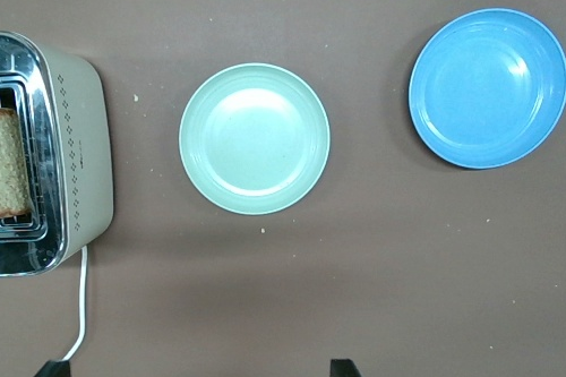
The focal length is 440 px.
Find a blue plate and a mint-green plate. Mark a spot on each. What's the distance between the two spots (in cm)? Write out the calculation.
Blue plate: at (489, 82), depth ≈ 56.2 cm
Mint-green plate: at (255, 125), depth ≈ 59.0 cm
Offset in the image plane ≈ 30.6 cm
Depth offset = 59.0 - 56.2 = 2.8 cm
Straight-line distance = √(offset in the image plane² + depth offset²) = √(30.6² + 2.8²) = 30.7 cm
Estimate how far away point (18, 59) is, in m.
0.420
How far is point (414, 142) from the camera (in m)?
0.590
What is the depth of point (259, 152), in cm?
59.7
